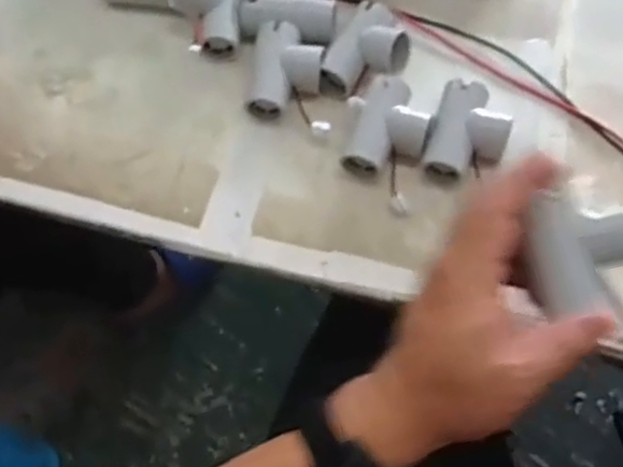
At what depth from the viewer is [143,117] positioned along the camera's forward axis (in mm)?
555

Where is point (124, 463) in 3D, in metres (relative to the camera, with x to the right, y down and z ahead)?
(-0.312, 0.383, 1.183)

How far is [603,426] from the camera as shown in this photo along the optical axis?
1176mm

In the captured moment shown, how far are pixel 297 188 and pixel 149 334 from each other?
789mm

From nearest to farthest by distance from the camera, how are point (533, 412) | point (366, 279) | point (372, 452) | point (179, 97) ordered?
point (372, 452) → point (366, 279) → point (179, 97) → point (533, 412)

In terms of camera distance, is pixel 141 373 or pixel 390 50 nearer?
pixel 390 50

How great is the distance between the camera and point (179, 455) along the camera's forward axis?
118.7cm

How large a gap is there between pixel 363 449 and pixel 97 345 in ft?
3.124

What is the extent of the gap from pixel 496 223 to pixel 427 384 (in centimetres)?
9.0

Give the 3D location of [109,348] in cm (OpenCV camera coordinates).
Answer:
(-35.0, 19.9, 123.0)

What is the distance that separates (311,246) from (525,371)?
0.205 m

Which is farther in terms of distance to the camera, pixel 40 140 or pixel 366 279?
pixel 40 140

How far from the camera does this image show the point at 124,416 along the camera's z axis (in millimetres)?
1206

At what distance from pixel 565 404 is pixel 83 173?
0.933 m

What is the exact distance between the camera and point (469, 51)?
0.571 m

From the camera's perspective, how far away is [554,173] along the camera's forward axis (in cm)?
37.8

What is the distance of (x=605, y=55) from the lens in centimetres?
56.1

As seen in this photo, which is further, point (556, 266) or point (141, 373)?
point (141, 373)

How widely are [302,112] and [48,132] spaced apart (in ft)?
0.665

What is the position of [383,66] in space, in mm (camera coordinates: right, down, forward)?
(55, -127, 537)

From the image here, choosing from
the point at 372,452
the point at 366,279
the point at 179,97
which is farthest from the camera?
the point at 179,97

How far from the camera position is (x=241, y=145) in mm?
543

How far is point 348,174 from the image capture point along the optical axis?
527 millimetres
